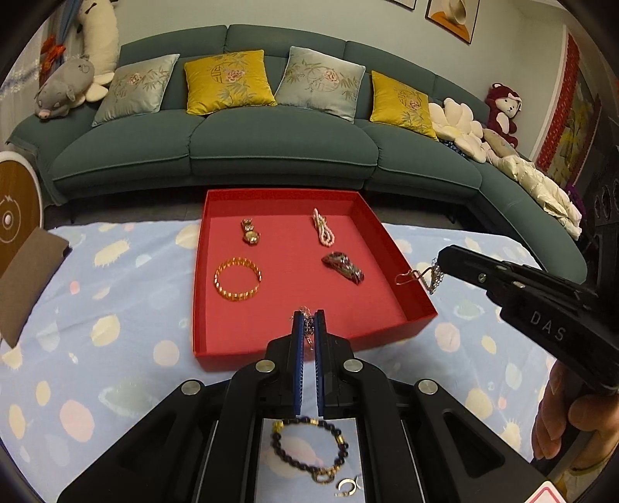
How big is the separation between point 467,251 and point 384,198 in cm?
124.9

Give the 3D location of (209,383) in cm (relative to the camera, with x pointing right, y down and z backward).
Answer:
(-9.4, 11.3, -18.6)

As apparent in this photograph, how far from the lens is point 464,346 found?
10.22 inches

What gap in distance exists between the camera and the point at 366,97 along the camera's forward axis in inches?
43.06

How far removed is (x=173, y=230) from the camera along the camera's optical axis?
0.306 meters

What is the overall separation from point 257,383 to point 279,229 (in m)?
0.297

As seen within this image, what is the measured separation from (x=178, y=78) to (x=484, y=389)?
5.013ft

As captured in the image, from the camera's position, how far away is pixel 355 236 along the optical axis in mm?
373

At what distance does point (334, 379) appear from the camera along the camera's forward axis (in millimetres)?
73

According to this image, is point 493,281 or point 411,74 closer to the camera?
point 493,281

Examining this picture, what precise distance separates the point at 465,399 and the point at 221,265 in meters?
0.340

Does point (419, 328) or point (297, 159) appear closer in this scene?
point (419, 328)

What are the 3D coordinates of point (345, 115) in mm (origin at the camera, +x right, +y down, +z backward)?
(170, -716, -1029)

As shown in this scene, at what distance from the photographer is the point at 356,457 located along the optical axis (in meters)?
0.159

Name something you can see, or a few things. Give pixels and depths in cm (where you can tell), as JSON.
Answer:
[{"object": "dark beaded bracelet", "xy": [310, 449]}, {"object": "pink bead strand", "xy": [323, 228]}, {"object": "small gold ring", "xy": [347, 486]}, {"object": "thin silver chain", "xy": [308, 329]}, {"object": "gold bangle", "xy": [237, 279]}, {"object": "worktop", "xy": [116, 317], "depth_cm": 19.9}]

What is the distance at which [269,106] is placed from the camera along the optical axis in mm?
938

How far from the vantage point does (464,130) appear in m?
1.213

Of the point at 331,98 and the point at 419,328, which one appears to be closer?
the point at 419,328
